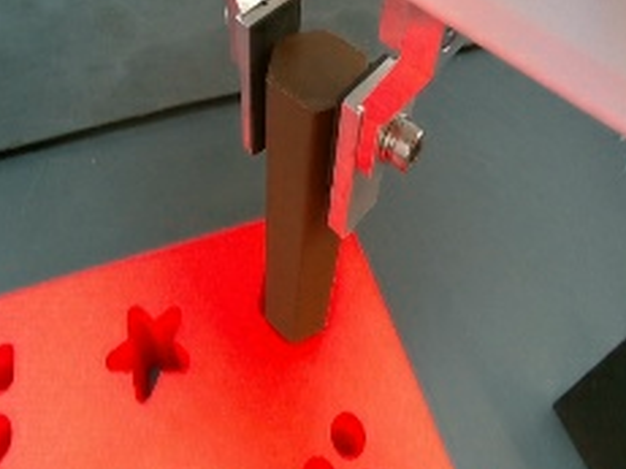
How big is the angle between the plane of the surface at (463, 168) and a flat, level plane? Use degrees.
0 deg

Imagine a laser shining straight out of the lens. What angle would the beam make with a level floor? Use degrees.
50 deg

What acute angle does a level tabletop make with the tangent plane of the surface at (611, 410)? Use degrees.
89 deg

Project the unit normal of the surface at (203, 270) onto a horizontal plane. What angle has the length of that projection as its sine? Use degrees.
0 deg

